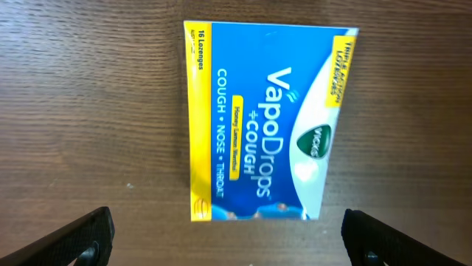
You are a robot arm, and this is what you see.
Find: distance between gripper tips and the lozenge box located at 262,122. 5.1 cm
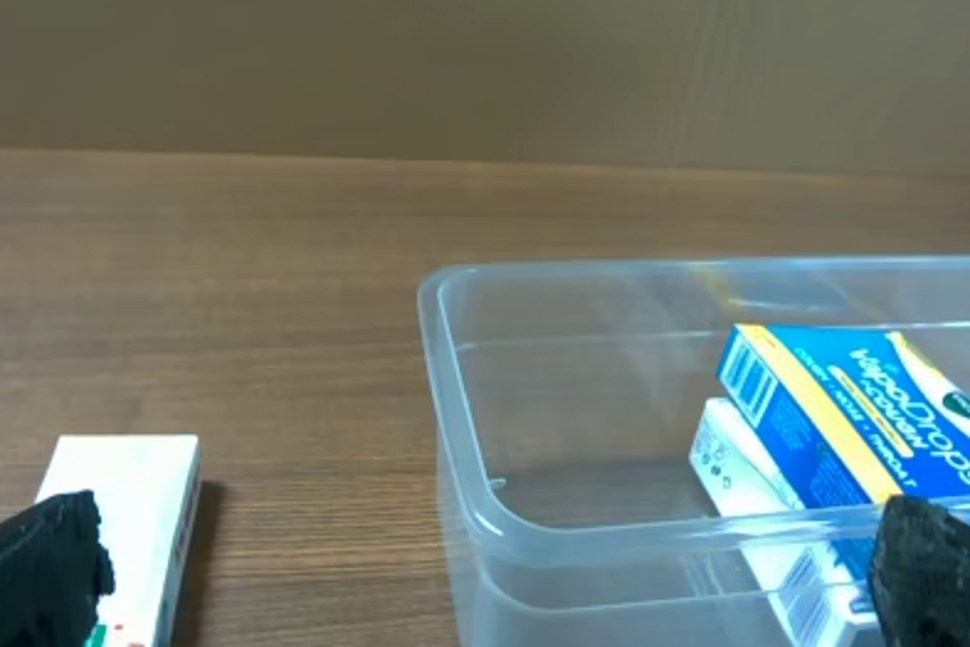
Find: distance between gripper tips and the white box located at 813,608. 17.8 cm
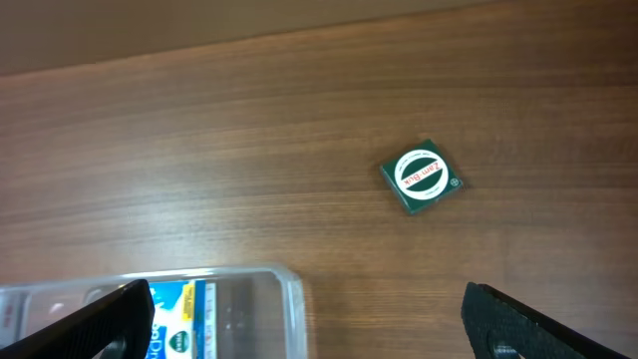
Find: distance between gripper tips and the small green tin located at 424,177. 28.9 cm
